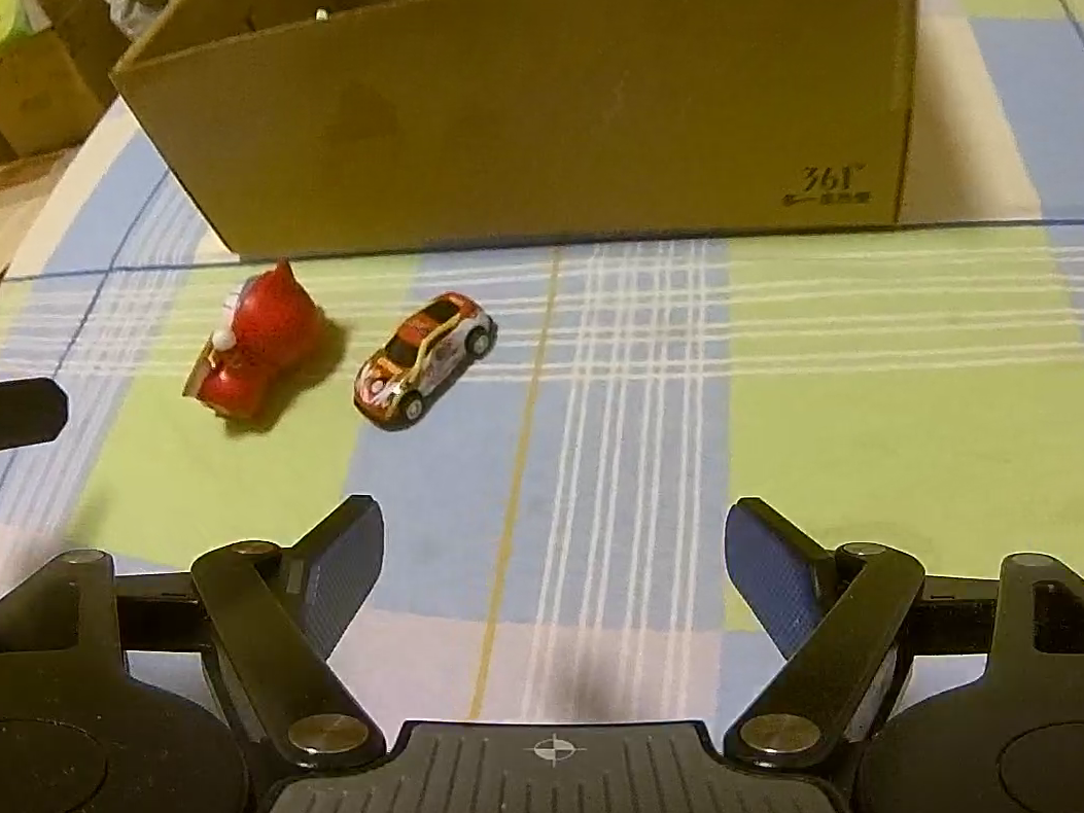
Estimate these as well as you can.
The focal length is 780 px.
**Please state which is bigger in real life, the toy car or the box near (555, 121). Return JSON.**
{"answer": "box"}

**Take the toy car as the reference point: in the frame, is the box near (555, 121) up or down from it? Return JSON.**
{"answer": "up"}

